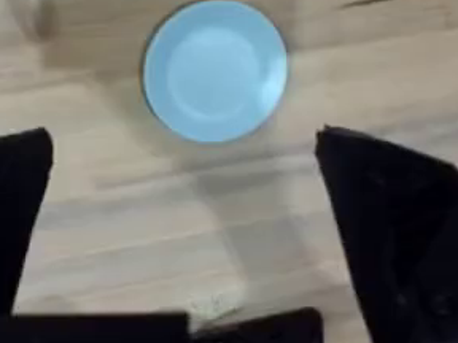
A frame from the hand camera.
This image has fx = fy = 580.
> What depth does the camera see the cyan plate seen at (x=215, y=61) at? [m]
0.452 meters
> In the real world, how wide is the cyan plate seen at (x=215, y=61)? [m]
0.114 meters
